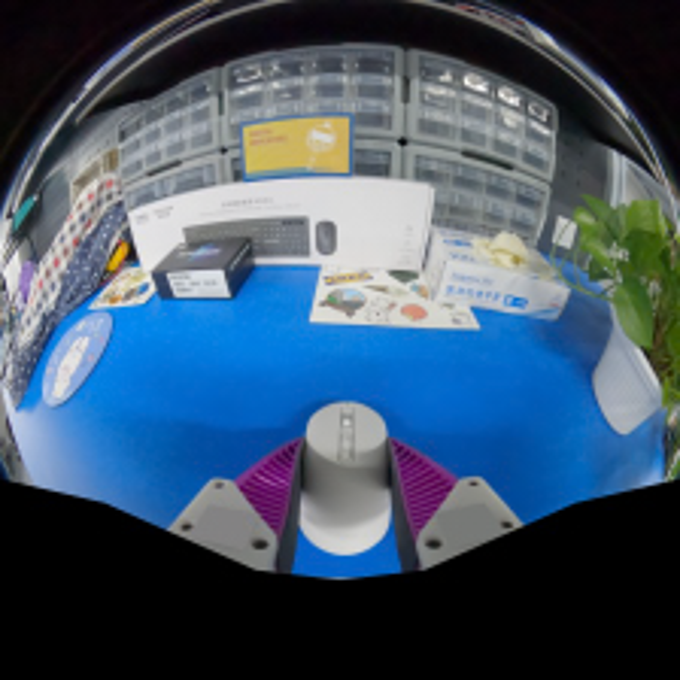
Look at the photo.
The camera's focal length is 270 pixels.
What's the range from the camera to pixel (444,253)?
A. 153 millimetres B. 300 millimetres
B
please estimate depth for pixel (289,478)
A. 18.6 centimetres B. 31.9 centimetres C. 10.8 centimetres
C
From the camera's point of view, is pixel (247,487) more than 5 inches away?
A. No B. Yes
A
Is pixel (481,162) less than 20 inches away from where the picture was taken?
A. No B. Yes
B
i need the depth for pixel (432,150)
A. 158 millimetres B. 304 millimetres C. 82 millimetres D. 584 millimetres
B
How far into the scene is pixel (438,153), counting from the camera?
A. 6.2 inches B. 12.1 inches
B
